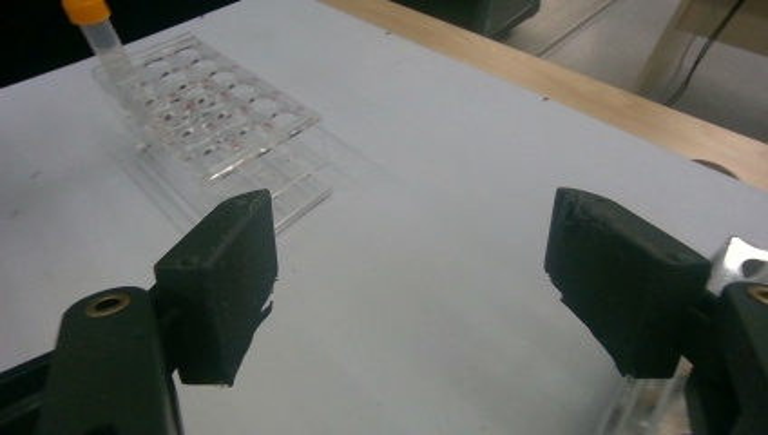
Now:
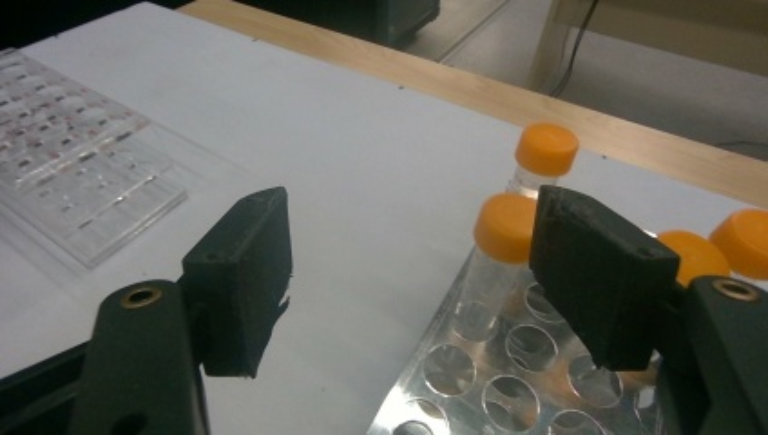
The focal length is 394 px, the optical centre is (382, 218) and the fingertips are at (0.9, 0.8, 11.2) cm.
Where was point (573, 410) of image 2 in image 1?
out of view
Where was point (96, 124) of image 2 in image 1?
[269, 117]
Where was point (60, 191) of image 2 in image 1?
[239, 184]
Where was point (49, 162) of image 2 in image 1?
[232, 154]
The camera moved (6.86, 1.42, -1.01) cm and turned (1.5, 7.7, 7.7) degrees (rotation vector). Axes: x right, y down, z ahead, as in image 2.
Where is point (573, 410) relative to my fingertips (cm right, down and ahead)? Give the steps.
Match in image 1: out of view, so can't triangulate
Depth ~ 13.8 cm
Right of the camera = (x - centre x) * depth / focal length = (573 - 382) * 13.8 / 394 = 6.7 cm
Down from the camera = (y - centre y) * depth / focal length = (410 - 218) * 13.8 / 394 = 6.7 cm
Offset = (right, down, depth) - fingertips = (6.7, 6.7, 13.8) - (0.9, 0.8, 11.2) = (5.8, 5.9, 2.6) cm
If I closed now, would that point be between the fingertips? no
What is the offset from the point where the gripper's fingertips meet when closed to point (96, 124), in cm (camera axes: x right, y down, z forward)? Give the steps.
Match in image 1: (269, 117)
Lens distortion: small
Corrected for the turn = (269, 117) rotated by (-1.5, -7.7, -7.7) degrees = (197, 143)
Shift in x = 197 - 96 = 101 px
Pixels from centre = 197 - 382 = -185 px
Depth = (focal length * move right - pixels from centre * move ahead) / shift = (394 * 6.86 - (-185) * (-1.01)) / 101 = (2702.84 - 186.85) / 101 = 2515.99 / 101 = 24.9 cm
Right of the camera = (x - centre x) * depth / focal length = (96 - 382) * 24.9 / 394 = -18.1 cm
Down from the camera = (y - centre y) * depth / focal length = (124 - 218) * 24.9 / 394 = -5.9 cm
Offset = (right, down, depth) - fingertips = (-18.1, -5.9, 24.9) - (0.9, 0.8, 11.2) = (-19.0, -6.7, 13.7) cm
If I closed now, would that point be between the fingertips? no
